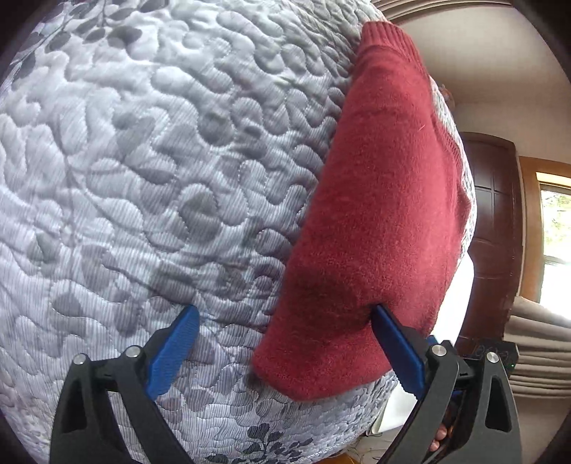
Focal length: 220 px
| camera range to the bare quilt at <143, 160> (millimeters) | 90 |
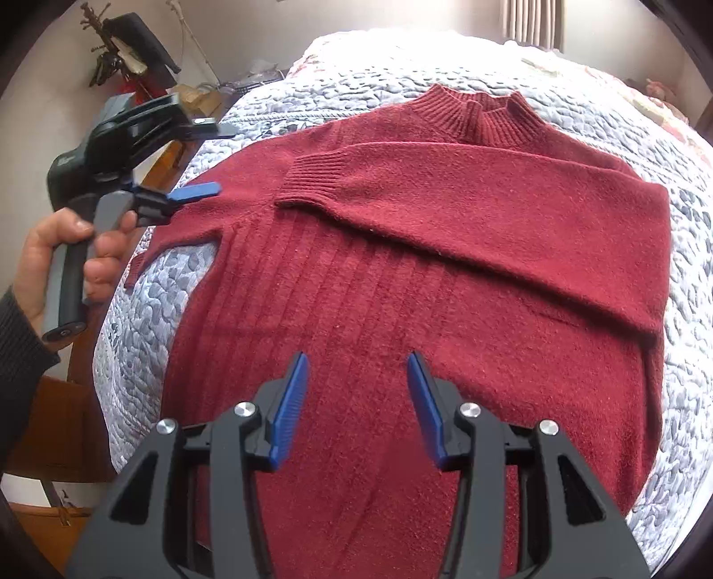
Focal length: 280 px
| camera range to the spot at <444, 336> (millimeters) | 193 |
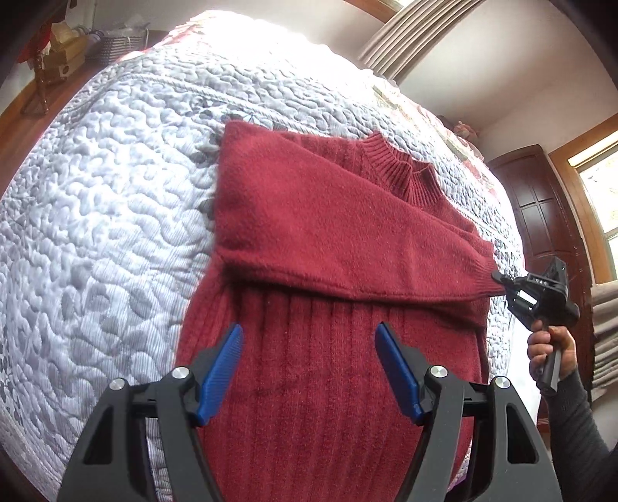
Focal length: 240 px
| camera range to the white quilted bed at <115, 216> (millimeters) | 148 |
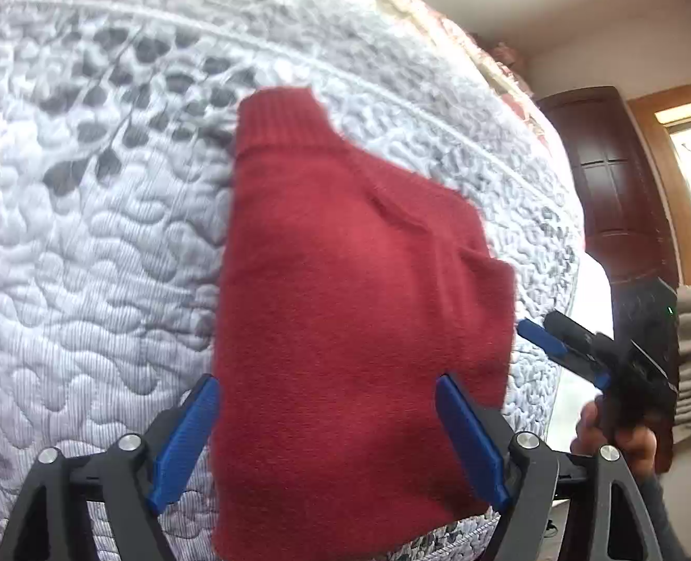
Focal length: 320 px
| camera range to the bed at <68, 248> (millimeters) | 128 |
